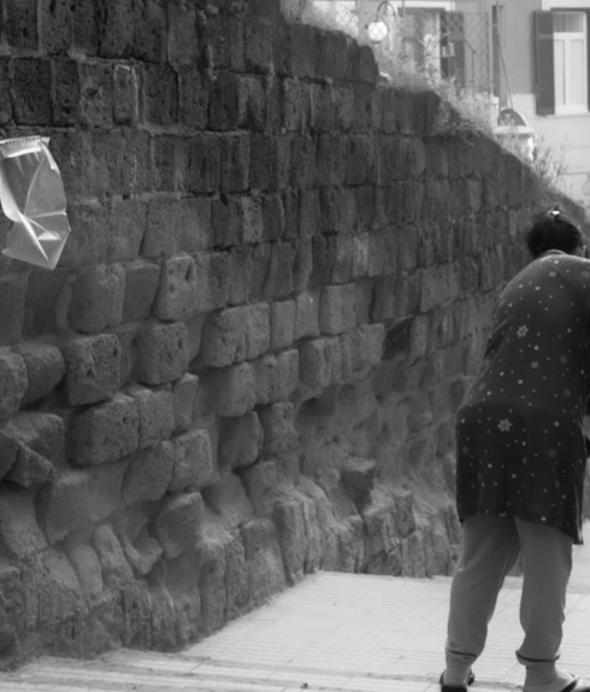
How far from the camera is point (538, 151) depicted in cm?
1911

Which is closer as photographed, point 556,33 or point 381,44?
point 381,44

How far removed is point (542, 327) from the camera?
6159mm

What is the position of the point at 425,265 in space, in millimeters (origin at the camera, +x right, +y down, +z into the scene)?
(713, -437, 10543)

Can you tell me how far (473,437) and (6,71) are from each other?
6.60 ft

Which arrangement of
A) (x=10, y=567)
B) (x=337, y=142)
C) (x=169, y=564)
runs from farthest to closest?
(x=337, y=142) → (x=169, y=564) → (x=10, y=567)

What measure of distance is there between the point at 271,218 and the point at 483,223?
125 inches

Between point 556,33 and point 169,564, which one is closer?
point 169,564

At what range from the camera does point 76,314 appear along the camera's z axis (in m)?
7.14

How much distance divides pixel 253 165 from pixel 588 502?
19.5 ft

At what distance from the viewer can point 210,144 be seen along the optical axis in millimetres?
7967

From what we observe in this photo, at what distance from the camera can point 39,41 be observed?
6.76 meters

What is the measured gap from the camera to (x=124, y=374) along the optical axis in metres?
7.46

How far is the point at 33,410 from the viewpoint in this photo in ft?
22.8

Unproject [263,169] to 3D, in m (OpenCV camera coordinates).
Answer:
(-0.14, -0.77, 8.50)

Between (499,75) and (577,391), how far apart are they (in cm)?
2284

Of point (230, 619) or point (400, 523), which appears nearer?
point (230, 619)

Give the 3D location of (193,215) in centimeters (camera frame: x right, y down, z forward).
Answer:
(-41, -53, 786)

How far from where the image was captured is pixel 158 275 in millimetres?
7616

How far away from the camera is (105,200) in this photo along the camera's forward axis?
7.21m

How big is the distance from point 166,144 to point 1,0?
1.24 meters

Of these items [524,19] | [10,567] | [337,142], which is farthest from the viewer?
[524,19]

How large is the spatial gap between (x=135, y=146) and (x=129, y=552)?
1565 millimetres
